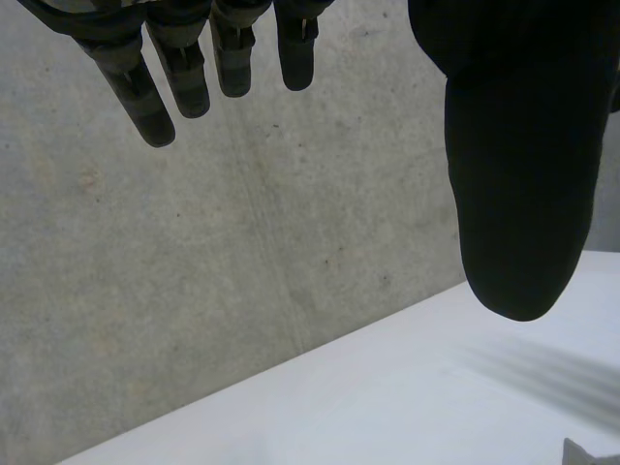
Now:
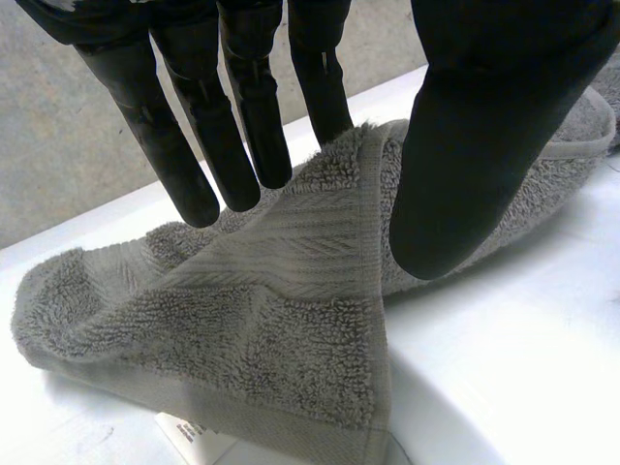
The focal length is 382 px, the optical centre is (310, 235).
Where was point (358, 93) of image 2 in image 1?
[408, 306]
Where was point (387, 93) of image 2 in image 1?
[439, 314]
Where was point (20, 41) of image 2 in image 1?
[105, 271]
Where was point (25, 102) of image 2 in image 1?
[94, 323]
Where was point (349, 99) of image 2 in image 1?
[399, 313]
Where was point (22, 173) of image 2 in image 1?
[72, 392]
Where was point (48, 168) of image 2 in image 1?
[99, 386]
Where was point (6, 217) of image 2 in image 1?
[42, 439]
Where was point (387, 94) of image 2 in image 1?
[439, 315]
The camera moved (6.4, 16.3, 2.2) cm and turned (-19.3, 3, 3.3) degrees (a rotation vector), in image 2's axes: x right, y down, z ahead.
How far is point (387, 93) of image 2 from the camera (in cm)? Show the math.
In image 1: (439, 314)
Lens distortion: small
With the camera's turn undone = (439, 314) rotated by (19.3, -3, -3.3) degrees = (416, 177)
Shift in y = 177 - 93 = 84 px
Pixels from centre = 177 - 235 = -58 px
Depth = (focal length × move down - pixels from centre × move ahead) / shift = (382 × 16.3 - (-58) × 2.2) / 84 = (6226.6 - (-127.6)) / 84 = 6354.2 / 84 = 75.6 cm
